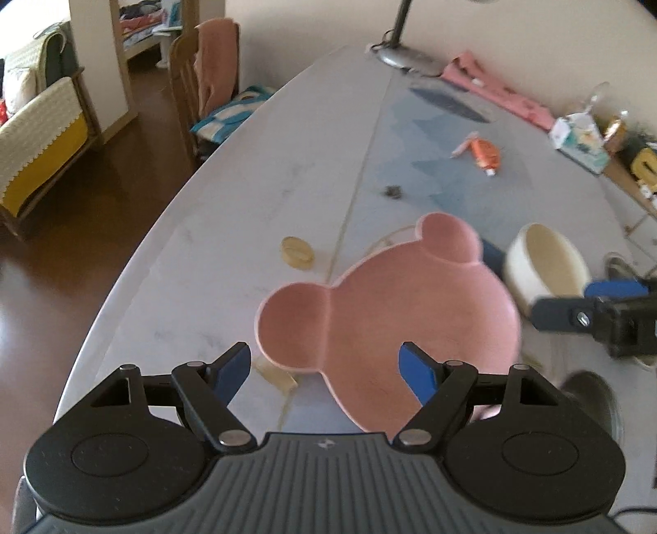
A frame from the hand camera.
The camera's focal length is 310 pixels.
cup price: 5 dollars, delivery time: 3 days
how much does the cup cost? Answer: 5 dollars
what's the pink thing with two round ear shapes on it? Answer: it's a pink plate shaped like a cartoon mouse head.
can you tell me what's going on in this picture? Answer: a black gripper is reaching over a pale table with a pink dish, a white cup and some small odds and ends on it, with a chair and a seat with a yellow and white cover in the background.
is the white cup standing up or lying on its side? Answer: tipped on its side
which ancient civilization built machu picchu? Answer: the inca
So how far away from us is the table at (230, 263) in this picture (inches)? Roughly is fine. Answer: 11 in
